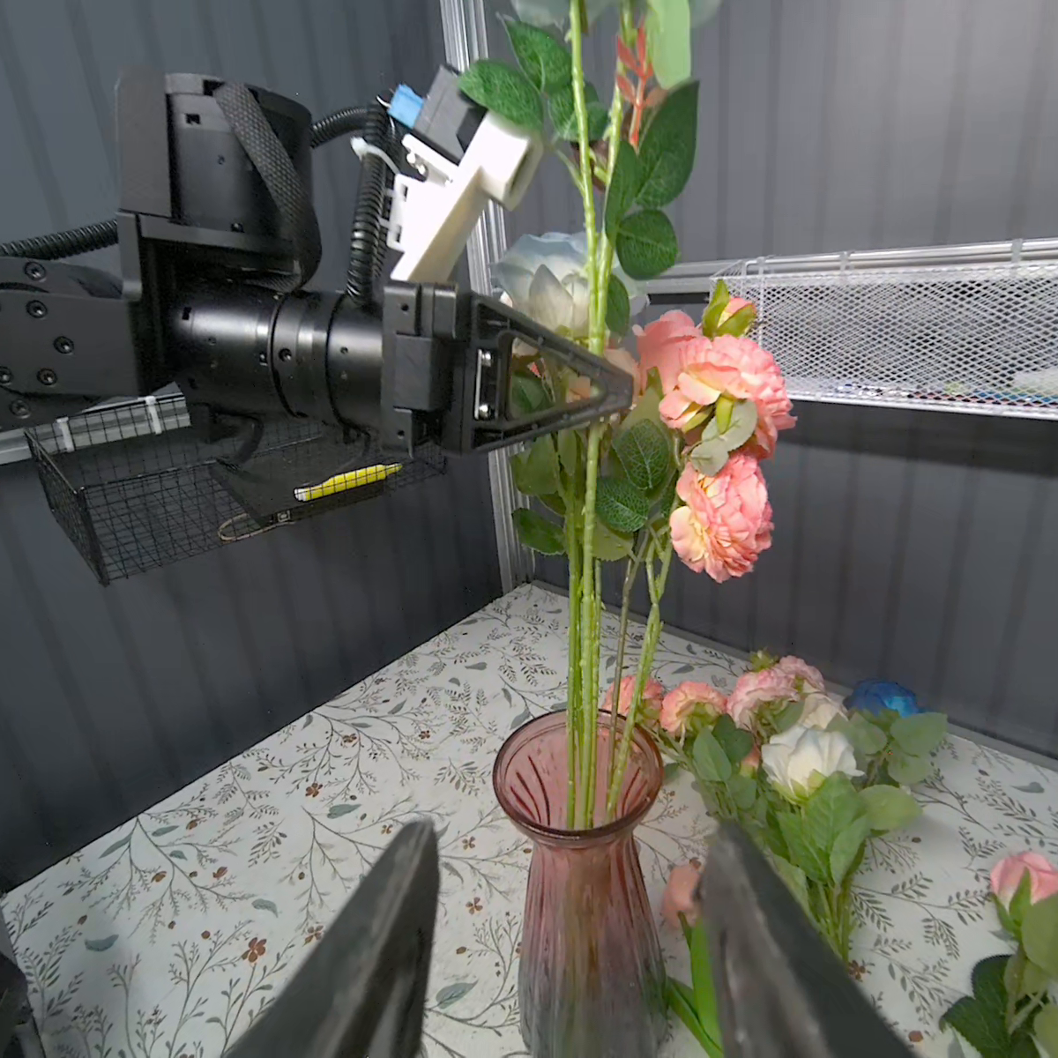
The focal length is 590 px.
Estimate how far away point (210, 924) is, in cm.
50.6
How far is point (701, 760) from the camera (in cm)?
56.7
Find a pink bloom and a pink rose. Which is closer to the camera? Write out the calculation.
Pink bloom: at (724, 523), depth ≈ 32.0 cm
Pink rose: at (695, 699), depth ≈ 63.3 cm
Compare the depths: 32.0 < 63.3
Closer: pink bloom
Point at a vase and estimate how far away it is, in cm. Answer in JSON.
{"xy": [589, 986], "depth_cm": 35.0}
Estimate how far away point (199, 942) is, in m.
0.494
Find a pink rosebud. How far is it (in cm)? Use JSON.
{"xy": [683, 879], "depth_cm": 48.3}
